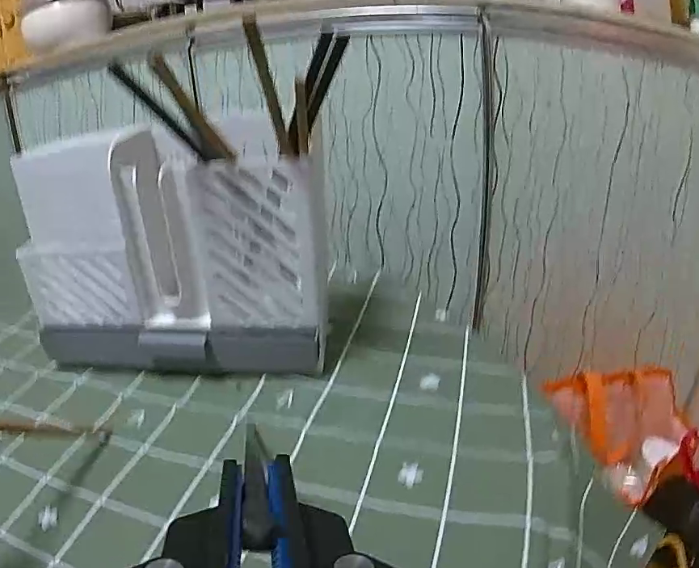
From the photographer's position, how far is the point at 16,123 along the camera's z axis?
82.6 centimetres

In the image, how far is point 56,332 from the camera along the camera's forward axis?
350 mm

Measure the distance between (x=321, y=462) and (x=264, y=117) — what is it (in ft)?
0.817

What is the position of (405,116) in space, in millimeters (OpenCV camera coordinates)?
(86, -240, 685)

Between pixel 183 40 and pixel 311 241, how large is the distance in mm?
575

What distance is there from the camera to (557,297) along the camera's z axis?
2.378ft

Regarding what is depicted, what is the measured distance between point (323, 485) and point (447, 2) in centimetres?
62.3

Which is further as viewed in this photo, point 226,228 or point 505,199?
point 505,199

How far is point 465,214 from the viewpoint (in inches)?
28.43

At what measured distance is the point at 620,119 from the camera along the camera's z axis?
0.593 metres

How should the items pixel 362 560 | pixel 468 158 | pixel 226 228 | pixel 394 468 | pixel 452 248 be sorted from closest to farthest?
1. pixel 362 560
2. pixel 394 468
3. pixel 226 228
4. pixel 468 158
5. pixel 452 248

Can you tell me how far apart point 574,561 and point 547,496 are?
0.043m

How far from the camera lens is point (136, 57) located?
2.377 ft

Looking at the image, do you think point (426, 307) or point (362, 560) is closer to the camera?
point (362, 560)

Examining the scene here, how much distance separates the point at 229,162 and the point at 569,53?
530mm

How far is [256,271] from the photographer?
0.330 meters

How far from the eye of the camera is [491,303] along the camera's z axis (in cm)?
76.0

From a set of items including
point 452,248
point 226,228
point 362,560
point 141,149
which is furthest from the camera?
point 452,248

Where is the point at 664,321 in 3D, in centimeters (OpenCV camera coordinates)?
(51.8, 3.7, 68.9)

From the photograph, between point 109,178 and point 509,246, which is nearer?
point 109,178

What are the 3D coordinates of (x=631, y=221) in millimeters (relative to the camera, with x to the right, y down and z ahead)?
(420, -104, 646)

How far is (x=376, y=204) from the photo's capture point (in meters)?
0.754

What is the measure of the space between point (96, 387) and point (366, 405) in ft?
0.682
